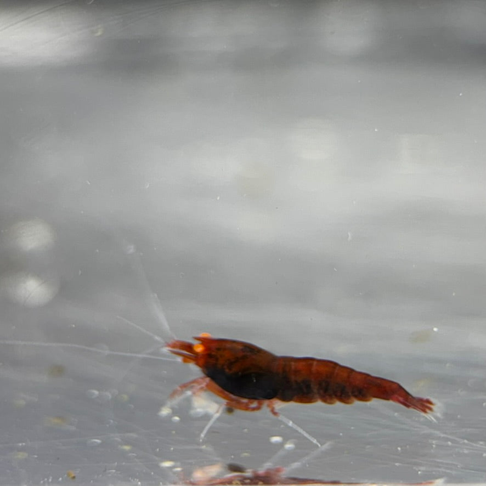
> Can you tell how far the surface at (410, 265) is from the camera? [cm]
6.0
> what depth is the surface at (127, 68) at
[cm]
5.9
> Tell me the distance from the viewpoint to the red shrimp. [cm]
5.5
> the camera and the surface at (50, 334) less than 4 cm apart?
No.
